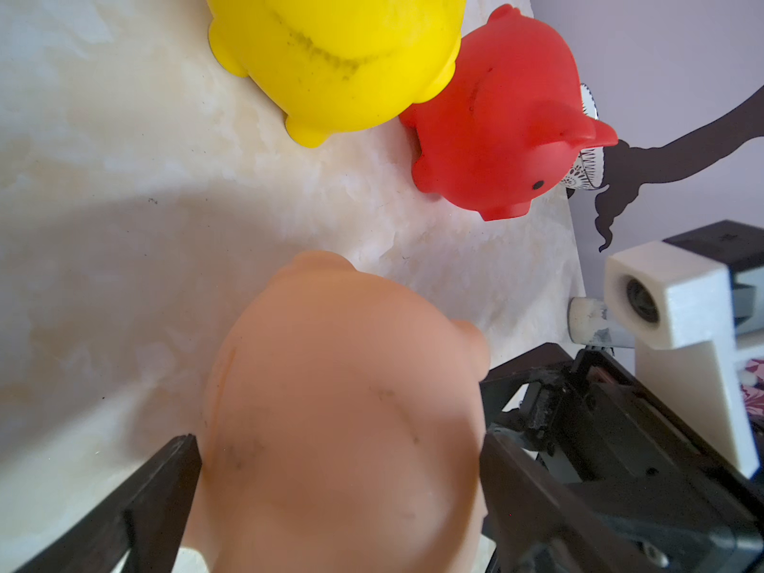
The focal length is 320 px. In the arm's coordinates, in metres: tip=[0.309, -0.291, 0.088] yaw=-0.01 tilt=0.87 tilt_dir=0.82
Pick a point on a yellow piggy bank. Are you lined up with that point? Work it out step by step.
Yellow piggy bank: pixel (344, 60)
Going straight down, the gripper lands at: (336, 456)
Gap right in the image ≈ 0.008 m
Gap up in the image ≈ 0.128 m
Image right, in the arm's axes = (cos(yaw), sin(yaw)) = (cos(-0.01), sin(-0.01)) = (1.000, -0.010)
Image up, in the arm's axes = (-sin(yaw), cos(yaw)) = (0.010, 1.000)
Move = gap right × image right + gap up × image up = 0.008 × (1.000, -0.010) + 0.128 × (0.010, 1.000) = (0.009, 0.128) m
Target = tip + move = (0.309, -0.291) + (0.009, 0.128) = (0.318, -0.163) m
Length of the move = √(0.009² + 0.128²) = 0.128 m
Lined up (within 0.02 m)? 0.128 ≥ 0.02, so no
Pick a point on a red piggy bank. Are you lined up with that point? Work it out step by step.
Red piggy bank: pixel (503, 130)
Going straight down, the gripper lands at: (336, 456)
Gap right in the image ≈ 0.125 m
Gap up in the image ≈ 0.141 m
Image right, in the arm's axes = (cos(yaw), sin(yaw)) = (cos(-0.01), sin(-0.01)) = (1.000, -0.010)
Image up, in the arm's axes = (-sin(yaw), cos(yaw)) = (0.010, 1.000)
Move = gap right × image right + gap up × image up = 0.125 × (1.000, -0.010) + 0.141 × (0.010, 1.000) = (0.126, 0.140) m
Target = tip + move = (0.309, -0.291) + (0.126, 0.140) = (0.435, -0.151) m
Length of the move = √(0.126² + 0.140²) = 0.188 m
Lined up (within 0.02 m)? 0.188 ≥ 0.02, so no
